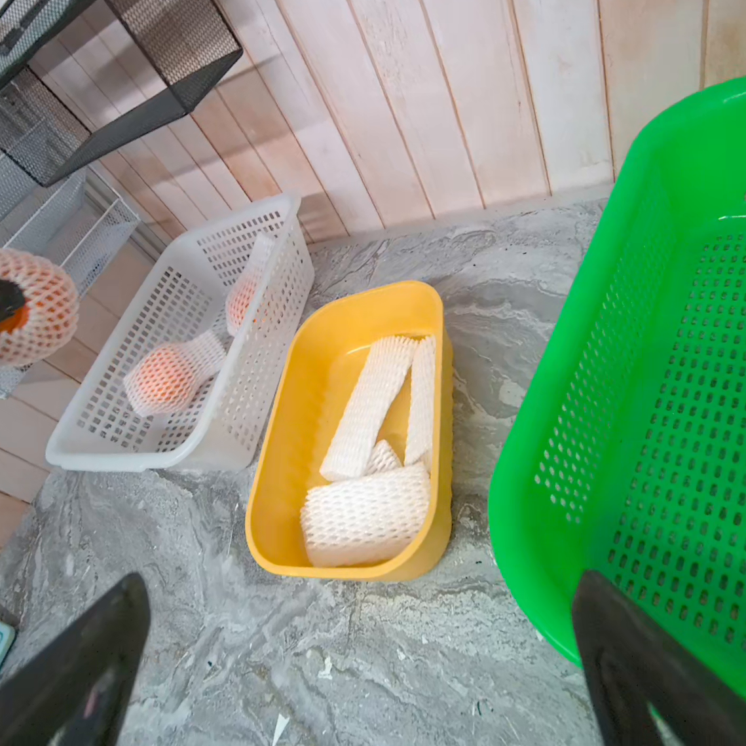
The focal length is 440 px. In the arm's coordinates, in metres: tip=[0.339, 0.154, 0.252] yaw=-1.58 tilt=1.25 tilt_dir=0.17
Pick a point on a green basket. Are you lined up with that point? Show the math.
Green basket: at (598, 286)
Going straight down, the gripper lands at: (569, 713)
Offset right in the picture ≈ 0.091 m
Offset up in the picture ≈ 0.191 m
Picture right, in the arm's axes = (cos(yaw), sin(yaw)) = (cos(-1.58), sin(-1.58)) = (-0.009, -1.000)
Picture up, in the arm's axes = (-sin(yaw), cos(yaw)) = (1.000, -0.009)
Move = offset right × picture right + offset up × picture up = 0.091 × (-0.009, -1.000) + 0.191 × (1.000, -0.009) = (0.190, -0.093) m
Target = tip + move = (0.339, 0.154) + (0.190, -0.093) = (0.529, 0.061) m
Length of the move = √(0.190² + (-0.093)²) = 0.212 m
Lined up (within 0.02 m)? 0.212 ≥ 0.02, so no
